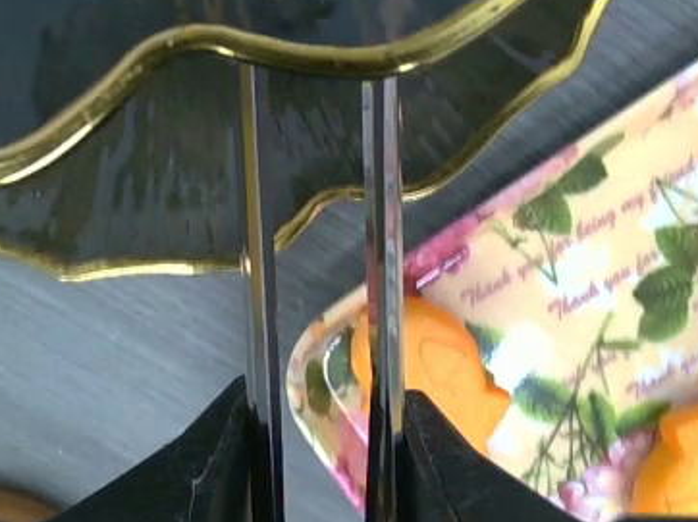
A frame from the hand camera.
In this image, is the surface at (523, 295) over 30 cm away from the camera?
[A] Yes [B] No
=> B
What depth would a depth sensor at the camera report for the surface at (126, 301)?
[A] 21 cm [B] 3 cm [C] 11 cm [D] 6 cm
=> A
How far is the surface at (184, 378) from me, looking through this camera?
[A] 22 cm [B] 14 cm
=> A
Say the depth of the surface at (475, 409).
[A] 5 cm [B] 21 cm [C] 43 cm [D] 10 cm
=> B
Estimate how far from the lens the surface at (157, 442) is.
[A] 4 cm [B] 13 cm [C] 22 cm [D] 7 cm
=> C
